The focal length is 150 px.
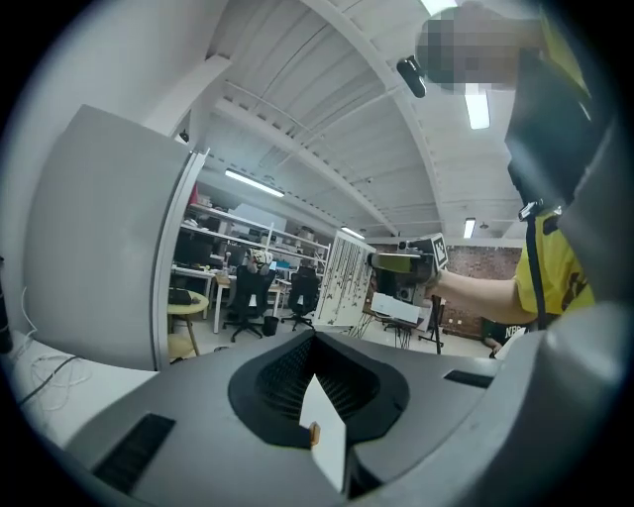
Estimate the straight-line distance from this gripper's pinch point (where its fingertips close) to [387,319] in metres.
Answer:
1.920

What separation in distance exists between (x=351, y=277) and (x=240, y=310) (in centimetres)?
199.7

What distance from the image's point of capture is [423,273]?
0.799 feet

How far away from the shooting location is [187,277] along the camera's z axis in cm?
231.0

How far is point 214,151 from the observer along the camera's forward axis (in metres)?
2.203

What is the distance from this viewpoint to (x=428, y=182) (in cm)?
207.6

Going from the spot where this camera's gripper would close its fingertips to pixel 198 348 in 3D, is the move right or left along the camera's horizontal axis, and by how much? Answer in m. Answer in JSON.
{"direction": "left", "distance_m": 1.399}

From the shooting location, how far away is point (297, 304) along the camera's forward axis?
256.7cm

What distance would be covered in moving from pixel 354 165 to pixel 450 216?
2.636 meters

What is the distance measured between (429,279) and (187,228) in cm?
327.8

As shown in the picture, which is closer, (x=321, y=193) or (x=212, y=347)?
(x=212, y=347)

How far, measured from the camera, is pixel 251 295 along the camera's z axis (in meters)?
1.829

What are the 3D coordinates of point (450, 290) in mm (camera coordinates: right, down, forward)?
(296, 84, 267)

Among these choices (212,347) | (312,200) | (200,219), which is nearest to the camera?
(212,347)

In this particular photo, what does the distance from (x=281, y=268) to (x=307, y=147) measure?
2462mm

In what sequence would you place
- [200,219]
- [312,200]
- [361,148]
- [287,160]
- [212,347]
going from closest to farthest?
[212,347] < [361,148] < [287,160] < [200,219] < [312,200]

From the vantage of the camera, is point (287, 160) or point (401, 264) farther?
point (287, 160)

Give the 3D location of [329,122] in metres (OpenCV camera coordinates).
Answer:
(0.142, -1.622, 1.499)

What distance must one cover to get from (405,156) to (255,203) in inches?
129.45

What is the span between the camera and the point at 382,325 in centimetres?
352.6

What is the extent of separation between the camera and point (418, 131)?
3.633 ft

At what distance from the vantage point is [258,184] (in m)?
2.472

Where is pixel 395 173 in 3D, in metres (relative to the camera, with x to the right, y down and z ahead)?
(1.284, -1.317, 2.143)

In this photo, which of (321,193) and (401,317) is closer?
(401,317)

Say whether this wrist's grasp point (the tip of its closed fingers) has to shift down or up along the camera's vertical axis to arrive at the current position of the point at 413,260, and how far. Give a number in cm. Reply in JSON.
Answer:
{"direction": "up", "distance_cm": 4.0}

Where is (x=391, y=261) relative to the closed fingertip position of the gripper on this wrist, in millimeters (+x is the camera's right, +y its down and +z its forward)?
(116, -39, 126)

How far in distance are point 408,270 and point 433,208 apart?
363.5 cm
